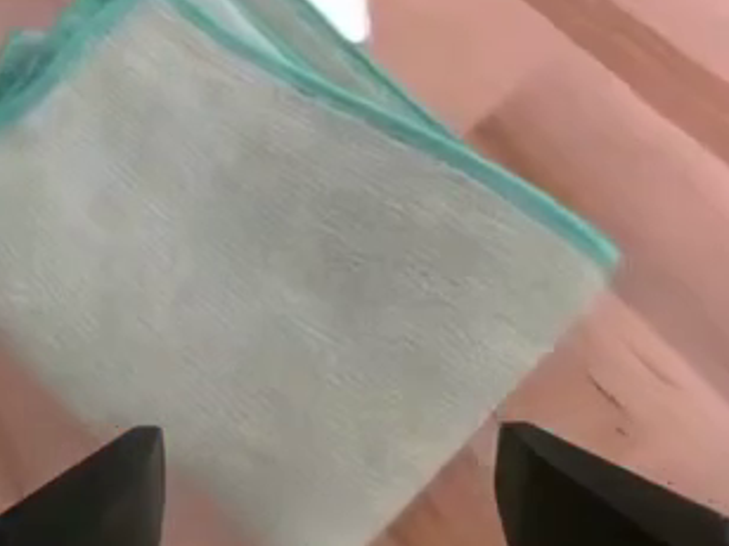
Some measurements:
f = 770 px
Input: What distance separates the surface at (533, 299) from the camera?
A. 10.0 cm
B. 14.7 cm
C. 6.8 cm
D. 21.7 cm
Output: D.
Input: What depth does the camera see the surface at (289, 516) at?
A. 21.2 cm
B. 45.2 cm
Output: A.
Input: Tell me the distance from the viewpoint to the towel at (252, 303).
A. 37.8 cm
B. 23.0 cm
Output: B.
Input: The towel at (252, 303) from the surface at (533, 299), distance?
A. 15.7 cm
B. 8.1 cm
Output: B.
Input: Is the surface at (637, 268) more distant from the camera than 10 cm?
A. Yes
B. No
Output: A.
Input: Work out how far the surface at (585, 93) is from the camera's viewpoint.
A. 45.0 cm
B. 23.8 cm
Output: B.
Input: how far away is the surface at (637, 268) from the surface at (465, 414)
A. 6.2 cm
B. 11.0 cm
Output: A.
